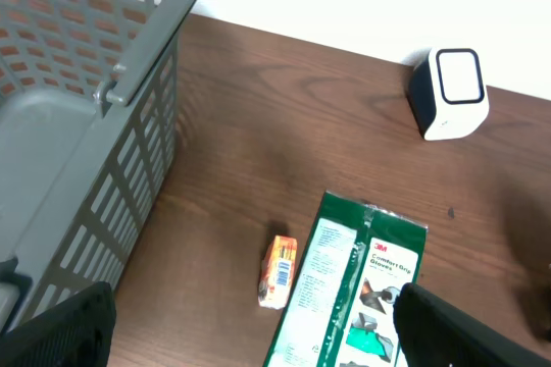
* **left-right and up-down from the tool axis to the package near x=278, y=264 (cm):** right: 3.0, down: 16.8
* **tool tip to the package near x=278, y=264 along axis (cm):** 21.7
